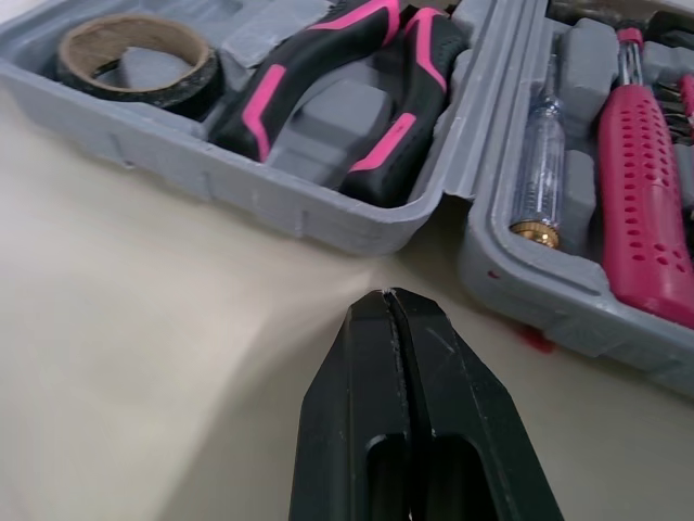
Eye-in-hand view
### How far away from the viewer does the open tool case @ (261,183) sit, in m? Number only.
0.097

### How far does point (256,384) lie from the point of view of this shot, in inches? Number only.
3.4

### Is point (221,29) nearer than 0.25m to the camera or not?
Yes.

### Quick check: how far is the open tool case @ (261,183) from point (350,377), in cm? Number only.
5.1

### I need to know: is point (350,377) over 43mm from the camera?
Yes.

